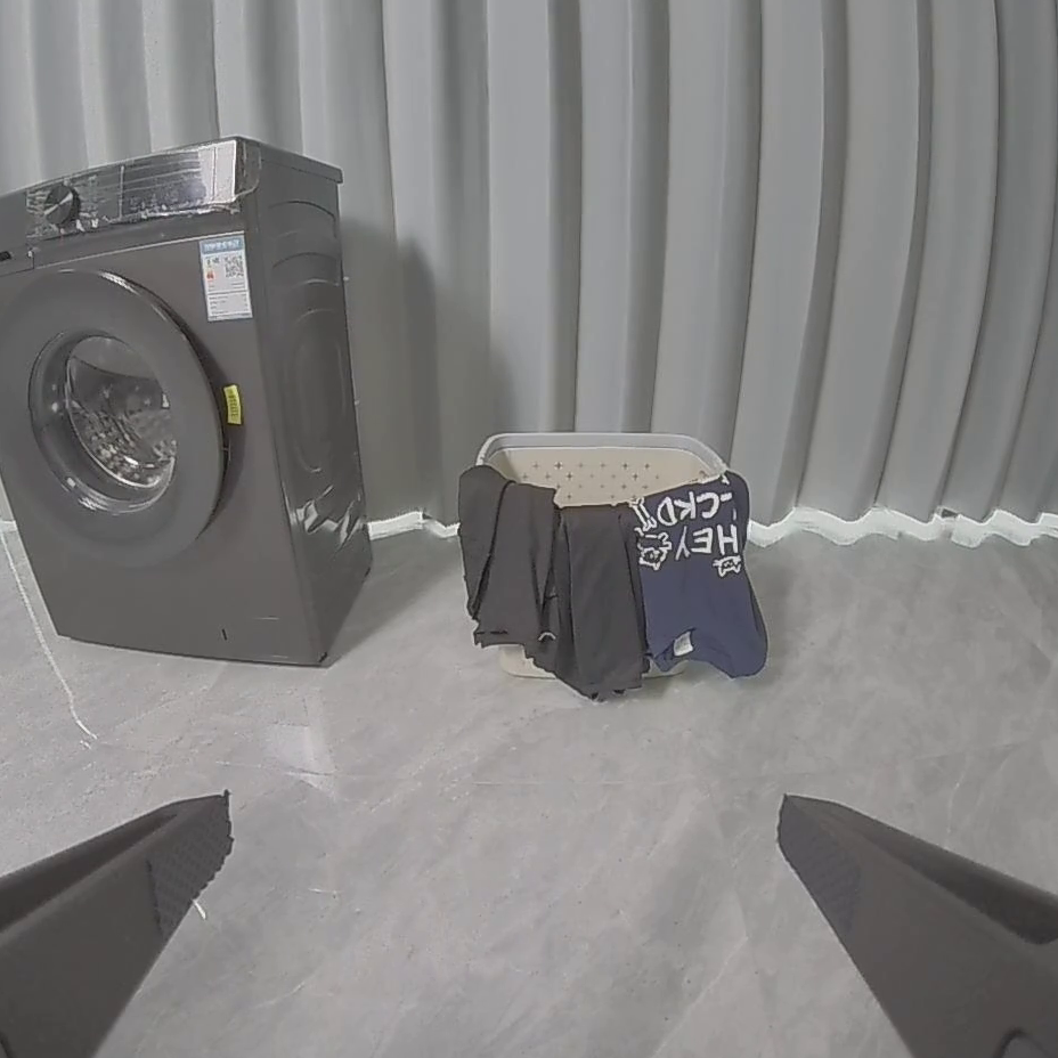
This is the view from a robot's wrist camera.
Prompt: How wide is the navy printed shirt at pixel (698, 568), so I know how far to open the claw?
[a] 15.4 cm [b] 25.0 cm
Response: a

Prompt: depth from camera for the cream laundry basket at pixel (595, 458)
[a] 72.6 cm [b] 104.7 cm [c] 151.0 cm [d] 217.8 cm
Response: b

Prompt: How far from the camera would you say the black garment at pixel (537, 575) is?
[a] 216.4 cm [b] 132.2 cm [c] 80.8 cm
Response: c

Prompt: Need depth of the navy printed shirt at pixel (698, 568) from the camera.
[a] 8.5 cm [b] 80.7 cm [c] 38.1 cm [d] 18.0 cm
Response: b

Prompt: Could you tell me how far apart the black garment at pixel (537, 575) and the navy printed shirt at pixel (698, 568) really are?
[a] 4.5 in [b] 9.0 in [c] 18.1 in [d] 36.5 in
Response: b

